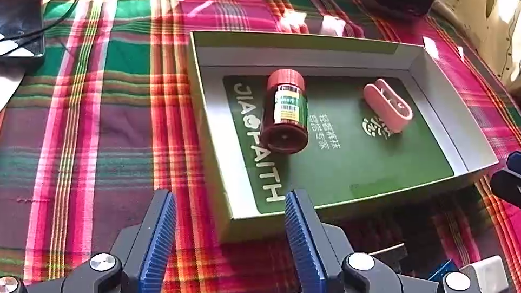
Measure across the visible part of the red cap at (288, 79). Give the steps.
Physical span ≈ 2.6 cm
Opposite edges: (267, 80), (303, 79)
Apparent span = √((303 − 267)² + (80 − 79)²) = 36 px
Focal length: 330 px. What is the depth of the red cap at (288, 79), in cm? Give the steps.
Distance from the camera = focal length × physical span ÷ apparent span = 330 × 2.6 ÷ 36 = 23.8 cm
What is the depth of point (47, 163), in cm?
18.8
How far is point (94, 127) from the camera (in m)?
0.21
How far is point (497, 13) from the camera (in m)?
0.47
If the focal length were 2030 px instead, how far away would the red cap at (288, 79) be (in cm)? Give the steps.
Distance from the camera = focal length × physical span ÷ apparent span = 2030 × 2.6 ÷ 36 = 146.6 cm
